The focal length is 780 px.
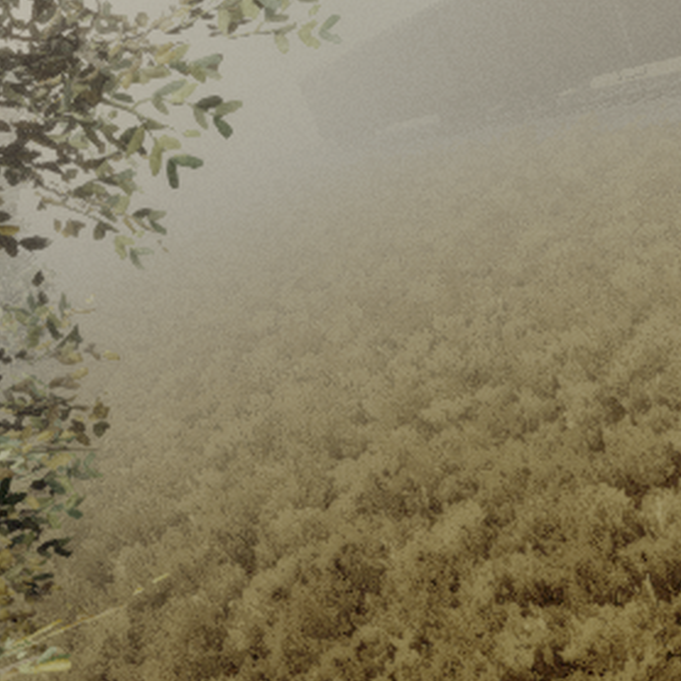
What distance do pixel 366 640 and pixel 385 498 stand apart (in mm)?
2337

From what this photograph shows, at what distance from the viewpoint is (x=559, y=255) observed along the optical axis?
13.2 m

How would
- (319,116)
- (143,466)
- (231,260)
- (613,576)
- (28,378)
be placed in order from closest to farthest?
(613,576) < (28,378) < (143,466) < (231,260) < (319,116)

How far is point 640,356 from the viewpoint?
27.6 ft

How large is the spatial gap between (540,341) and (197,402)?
6661mm

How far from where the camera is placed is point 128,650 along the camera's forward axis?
8.74 meters

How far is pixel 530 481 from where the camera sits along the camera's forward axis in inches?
295

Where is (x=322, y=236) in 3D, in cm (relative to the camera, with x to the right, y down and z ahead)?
(-44, -337, 2544)

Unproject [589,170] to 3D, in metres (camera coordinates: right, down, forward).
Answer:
(6.18, -4.21, 18.55)

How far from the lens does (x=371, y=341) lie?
14272mm

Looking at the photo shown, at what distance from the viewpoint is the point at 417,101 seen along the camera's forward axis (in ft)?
109

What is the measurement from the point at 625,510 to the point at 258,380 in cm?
844

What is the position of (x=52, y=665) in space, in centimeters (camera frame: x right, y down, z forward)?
(-113, 130, 340)

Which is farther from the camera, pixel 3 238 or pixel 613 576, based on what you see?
pixel 3 238

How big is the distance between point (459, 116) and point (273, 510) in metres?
24.0

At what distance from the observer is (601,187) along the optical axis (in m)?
16.2

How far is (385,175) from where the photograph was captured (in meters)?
31.8

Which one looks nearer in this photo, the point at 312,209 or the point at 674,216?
the point at 674,216

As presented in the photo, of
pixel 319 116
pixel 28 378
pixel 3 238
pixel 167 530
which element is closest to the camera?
pixel 3 238

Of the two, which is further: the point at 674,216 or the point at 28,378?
the point at 674,216

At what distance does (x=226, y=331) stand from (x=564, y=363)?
10.1 meters

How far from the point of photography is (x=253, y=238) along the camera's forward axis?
30.5 metres
